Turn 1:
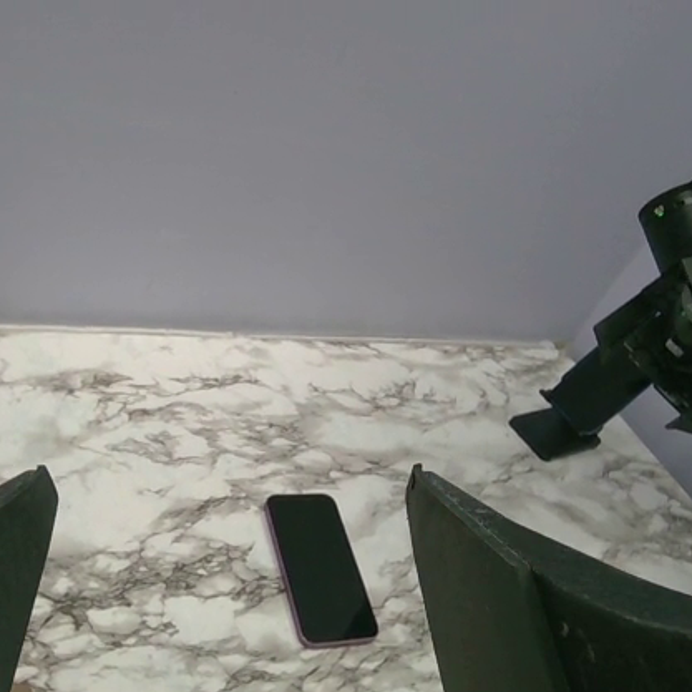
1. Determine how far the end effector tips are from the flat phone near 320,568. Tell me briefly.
It's 17.3 in.
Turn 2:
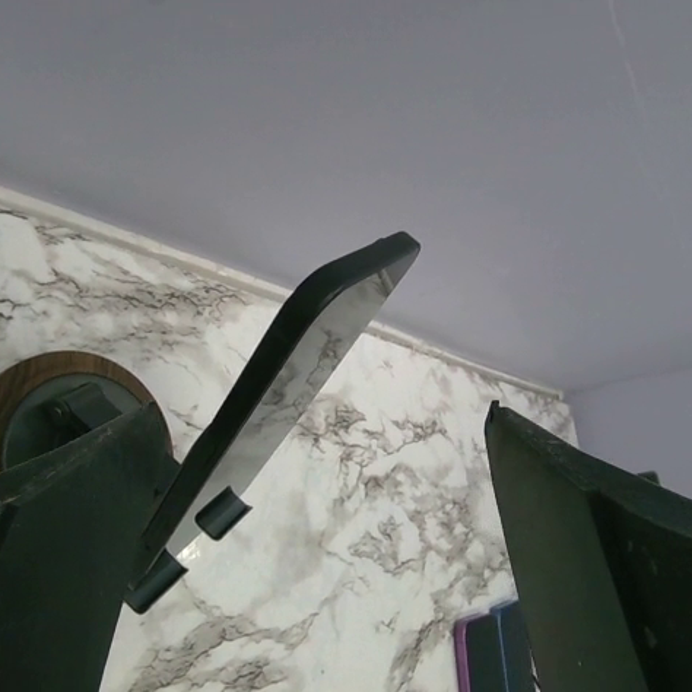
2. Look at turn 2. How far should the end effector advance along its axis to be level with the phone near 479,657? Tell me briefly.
The phone near 479,657: 1.0 in.
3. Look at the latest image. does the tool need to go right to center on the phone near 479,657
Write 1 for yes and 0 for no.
1
